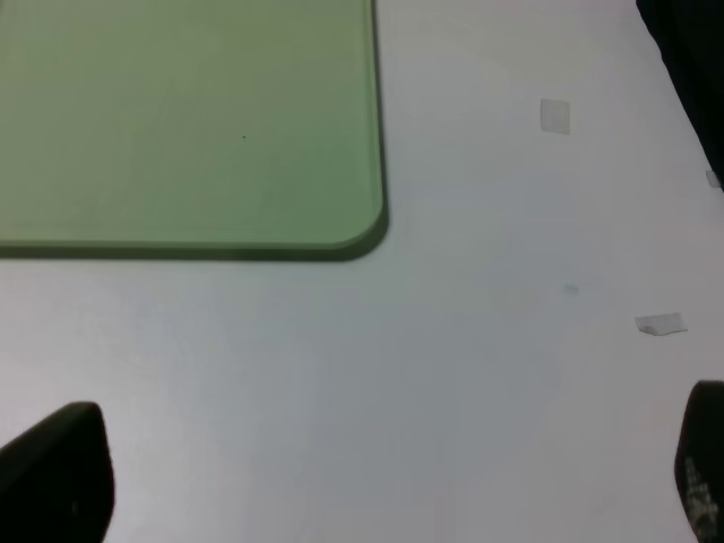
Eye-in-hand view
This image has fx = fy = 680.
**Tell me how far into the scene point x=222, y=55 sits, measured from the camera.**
Estimated at 47.1 cm.

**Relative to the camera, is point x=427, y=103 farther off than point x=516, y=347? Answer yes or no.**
Yes

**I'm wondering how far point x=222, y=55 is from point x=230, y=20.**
Looks like 3.4 cm.

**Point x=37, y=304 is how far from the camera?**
Approximately 37.4 cm.

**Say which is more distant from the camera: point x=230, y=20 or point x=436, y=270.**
I'd go with point x=230, y=20.

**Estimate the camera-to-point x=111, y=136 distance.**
Roughly 43.0 cm.

